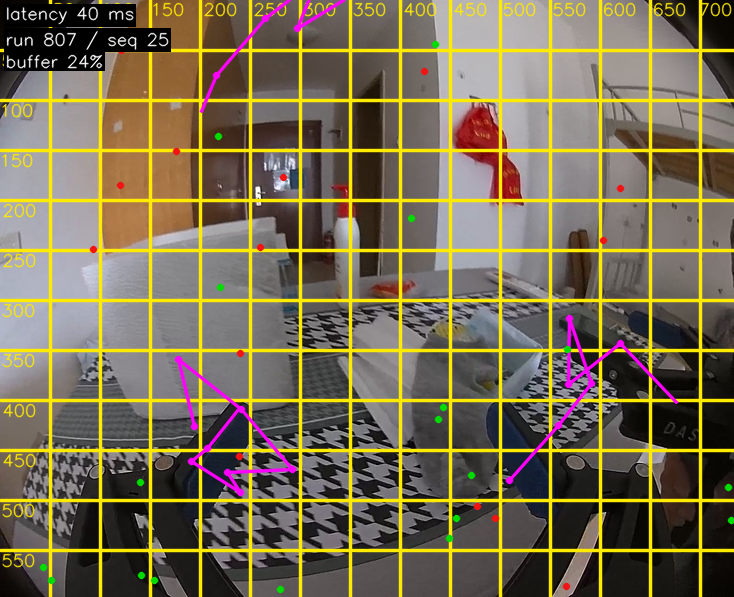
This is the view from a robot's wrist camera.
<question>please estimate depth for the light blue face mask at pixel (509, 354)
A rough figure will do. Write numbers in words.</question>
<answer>Eleven inches.</answer>
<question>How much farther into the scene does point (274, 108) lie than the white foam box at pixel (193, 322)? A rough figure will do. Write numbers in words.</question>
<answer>One hundred five inches.</answer>
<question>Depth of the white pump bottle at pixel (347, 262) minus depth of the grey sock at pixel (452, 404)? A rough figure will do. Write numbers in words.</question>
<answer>Nine inches.</answer>
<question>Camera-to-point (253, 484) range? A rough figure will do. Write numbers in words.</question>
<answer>Seven inches.</answer>
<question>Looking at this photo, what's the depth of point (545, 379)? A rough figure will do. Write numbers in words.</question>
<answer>Eleven inches.</answer>
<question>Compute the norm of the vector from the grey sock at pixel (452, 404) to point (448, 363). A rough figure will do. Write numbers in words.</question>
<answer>Two inches.</answer>
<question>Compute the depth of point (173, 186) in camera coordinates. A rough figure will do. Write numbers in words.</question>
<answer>Forty-one inches.</answer>
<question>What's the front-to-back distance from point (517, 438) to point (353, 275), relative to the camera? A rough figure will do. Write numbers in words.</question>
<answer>Fourteen inches.</answer>
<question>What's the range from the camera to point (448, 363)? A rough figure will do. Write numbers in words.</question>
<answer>Nine inches.</answer>
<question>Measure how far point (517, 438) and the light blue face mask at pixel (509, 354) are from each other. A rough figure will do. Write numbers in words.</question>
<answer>Nine inches.</answer>
